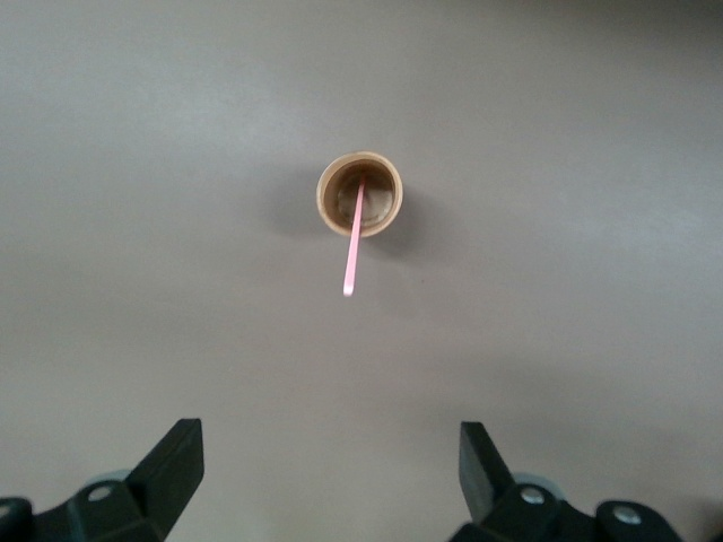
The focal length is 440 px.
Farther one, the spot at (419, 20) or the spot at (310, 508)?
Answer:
The spot at (310, 508).
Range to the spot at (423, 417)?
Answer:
0.574 m.
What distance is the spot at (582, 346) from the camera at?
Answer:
0.554 m.
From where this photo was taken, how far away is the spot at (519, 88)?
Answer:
0.518 m.
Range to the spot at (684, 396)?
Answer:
0.557 m.
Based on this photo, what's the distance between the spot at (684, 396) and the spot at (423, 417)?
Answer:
0.336 m.
